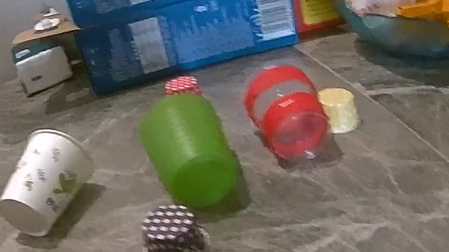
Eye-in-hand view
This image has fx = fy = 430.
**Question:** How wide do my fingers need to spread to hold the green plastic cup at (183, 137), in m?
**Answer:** 0.062

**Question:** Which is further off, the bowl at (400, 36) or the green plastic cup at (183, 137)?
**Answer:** bowl

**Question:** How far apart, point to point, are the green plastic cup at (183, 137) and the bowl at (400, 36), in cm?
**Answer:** 29.2

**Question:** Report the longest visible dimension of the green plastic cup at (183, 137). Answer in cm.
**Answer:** 10.0

